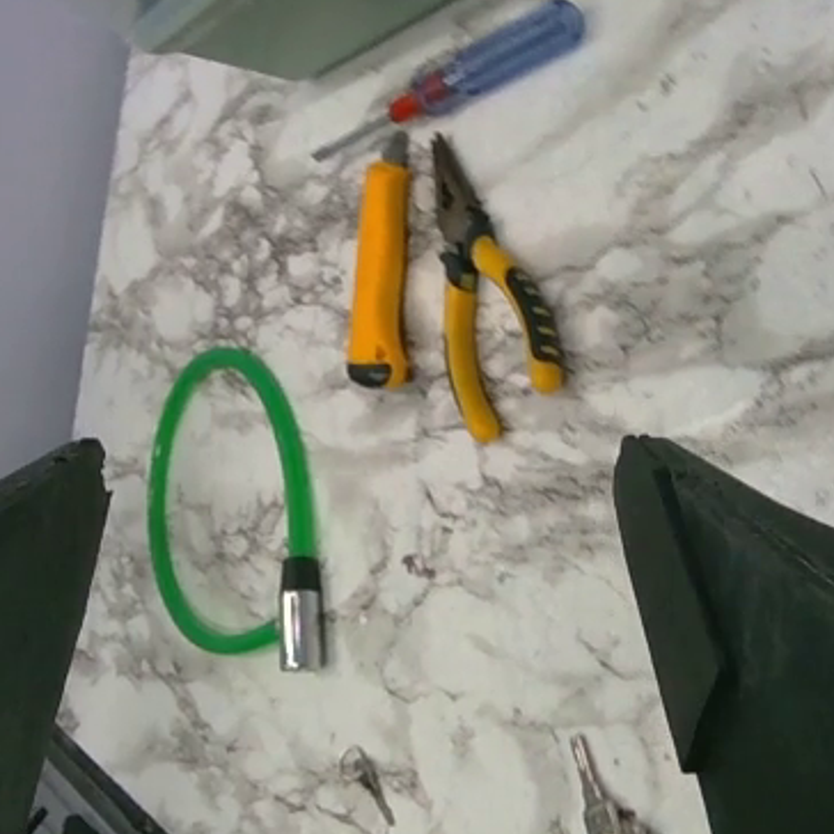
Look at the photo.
Prompt: Work out how far the gripper fingertips are from the key near (356, 766). Round it.
Response: approx. 35 cm

